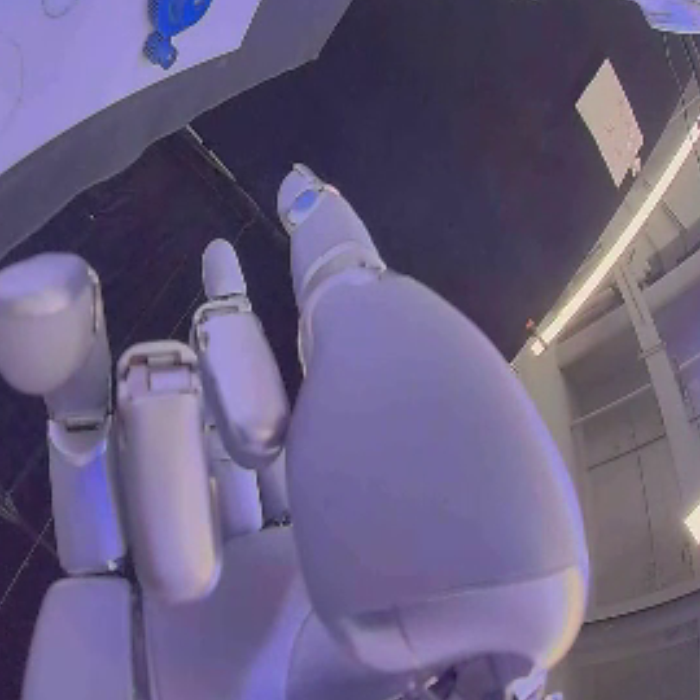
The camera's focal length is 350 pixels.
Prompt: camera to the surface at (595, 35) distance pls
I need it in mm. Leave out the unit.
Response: 714

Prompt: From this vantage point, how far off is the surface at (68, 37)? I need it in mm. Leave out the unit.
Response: 120

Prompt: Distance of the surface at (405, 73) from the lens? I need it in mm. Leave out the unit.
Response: 821

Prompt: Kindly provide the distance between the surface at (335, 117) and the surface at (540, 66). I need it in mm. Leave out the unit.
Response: 612

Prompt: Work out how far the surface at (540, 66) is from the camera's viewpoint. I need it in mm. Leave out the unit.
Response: 784

